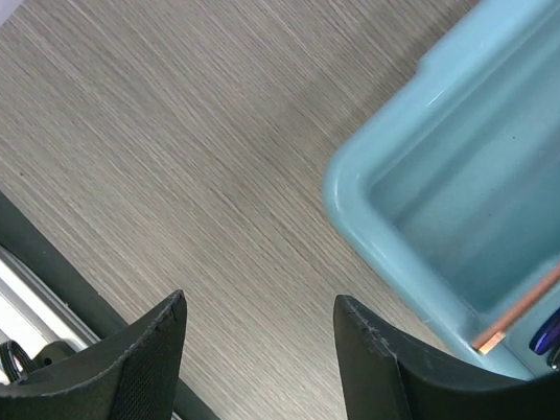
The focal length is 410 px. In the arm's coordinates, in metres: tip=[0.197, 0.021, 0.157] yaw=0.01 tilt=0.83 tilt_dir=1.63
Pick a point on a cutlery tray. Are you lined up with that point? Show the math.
Cutlery tray: pixel (355, 209)
Where the gripper would land if lowered straight down: (276, 269)
Offset right in the image ≈ 0.041 m
Offset up in the image ≈ 0.037 m
Image right, in the arm's axes = (cos(yaw), sin(yaw)) = (cos(0.01), sin(0.01)) = (1.000, 0.010)
Image up, in the arm's axes = (-sin(yaw), cos(yaw)) = (-0.010, 1.000)
Move = offset right * image right + offset up * image up = 0.041 * (1.000, 0.010) + 0.037 * (-0.010, 1.000) = (0.041, 0.037) m
New position = tip + move = (0.197, 0.021) + (0.041, 0.037) = (0.238, 0.058) m
Distance to move = sqrt(0.041^2 + 0.037^2) = 0.055 m
Lined up (within 0.02 m)? 0.055 >= 0.02, so no
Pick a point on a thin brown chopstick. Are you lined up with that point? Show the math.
Thin brown chopstick: pixel (543, 287)
Where the gripper would land if lowered straight down: (276, 269)
Offset right in the image ≈ 0.155 m
Offset up in the image ≈ -0.006 m
Image right, in the arm's axes = (cos(yaw), sin(yaw)) = (cos(0.01), sin(0.01)) = (1.000, 0.010)
Image up, in the arm's axes = (-sin(yaw), cos(yaw)) = (-0.010, 1.000)
Move = offset right * image right + offset up * image up = 0.155 * (1.000, 0.010) + (-0.006) * (-0.010, 1.000) = (0.155, -0.004) m
New position = tip + move = (0.197, 0.021) + (0.155, -0.004) = (0.352, 0.017) m
Distance to move = sqrt(0.155^2 + (-0.004)^2) = 0.155 m
Lined up (within 0.02 m)? 0.155 >= 0.02, so no
